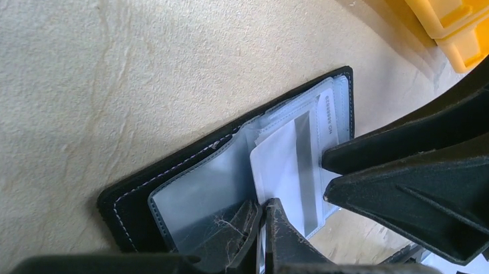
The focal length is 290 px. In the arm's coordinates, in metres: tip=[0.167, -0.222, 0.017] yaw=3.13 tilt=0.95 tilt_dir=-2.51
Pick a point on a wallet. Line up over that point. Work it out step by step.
Wallet: at (252, 162)
Spot straight below the gripper: (250, 198)
Error right in the image: about -0.008 m
Error up in the image: about 0.026 m
Image right, in the arm's axes = (cos(yaw), sin(yaw)) = (cos(3.13), sin(3.13)) = (-1.000, 0.012)
Image up, in the arm's axes = (-sin(yaw), cos(yaw)) = (-0.012, -1.000)
Move = error right * image right + error up * image up = -0.008 * (-1.000, 0.012) + 0.026 * (-0.012, -1.000) = (0.008, -0.026) m
Goal = tip + move = (0.167, -0.222) + (0.008, -0.026) = (0.175, -0.248) m
Distance to move = sqrt(0.008^2 + (-0.026)^2) = 0.027 m
Lined up before the move (within 0.02 m)? 0.027 >= 0.02, so no
